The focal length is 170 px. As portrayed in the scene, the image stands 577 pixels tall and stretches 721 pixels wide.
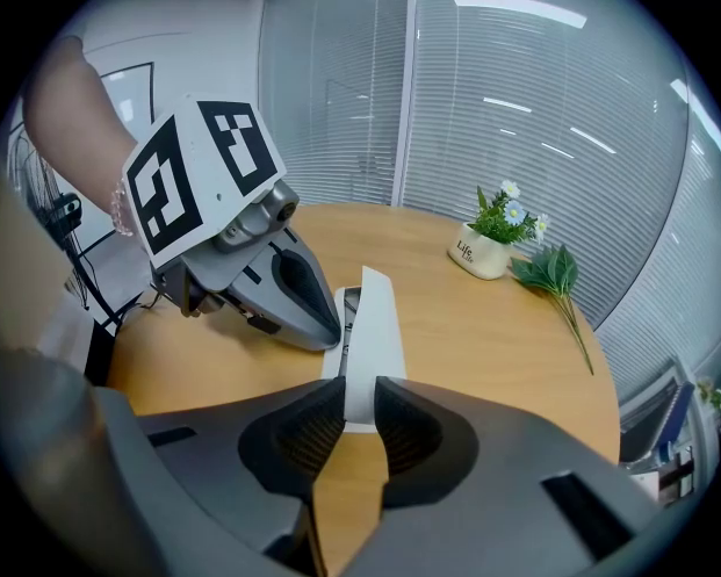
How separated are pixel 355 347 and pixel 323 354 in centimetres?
5.9

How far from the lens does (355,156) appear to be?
0.765 metres

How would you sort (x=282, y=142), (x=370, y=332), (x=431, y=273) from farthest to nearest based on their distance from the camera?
(x=282, y=142), (x=431, y=273), (x=370, y=332)

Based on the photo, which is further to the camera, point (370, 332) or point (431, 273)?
point (431, 273)

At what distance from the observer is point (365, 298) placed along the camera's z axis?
175 millimetres

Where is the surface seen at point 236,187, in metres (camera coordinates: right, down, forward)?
(-0.061, -0.050, 0.068)

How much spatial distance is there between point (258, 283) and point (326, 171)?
105.7 cm

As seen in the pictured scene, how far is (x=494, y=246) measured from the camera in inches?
10.97

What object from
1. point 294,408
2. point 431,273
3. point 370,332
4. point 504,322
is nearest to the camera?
point 294,408

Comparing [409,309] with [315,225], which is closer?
[409,309]

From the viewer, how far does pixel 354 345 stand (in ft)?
0.448

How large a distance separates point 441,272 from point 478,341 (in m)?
0.160

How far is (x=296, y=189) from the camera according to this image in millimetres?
1108

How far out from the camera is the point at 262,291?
10.8cm

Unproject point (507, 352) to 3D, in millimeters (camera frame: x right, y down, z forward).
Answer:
(196, 85, 186)

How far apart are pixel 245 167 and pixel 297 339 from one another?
4.98 inches

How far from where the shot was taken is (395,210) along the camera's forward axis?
659 mm

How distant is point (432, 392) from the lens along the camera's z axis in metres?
0.076

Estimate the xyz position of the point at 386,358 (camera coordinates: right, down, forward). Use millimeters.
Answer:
(21, 57, 137)

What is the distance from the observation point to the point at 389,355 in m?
0.141

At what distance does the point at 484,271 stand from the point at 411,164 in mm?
614

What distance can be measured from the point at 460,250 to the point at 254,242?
0.369 metres

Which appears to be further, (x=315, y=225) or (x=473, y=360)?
(x=315, y=225)
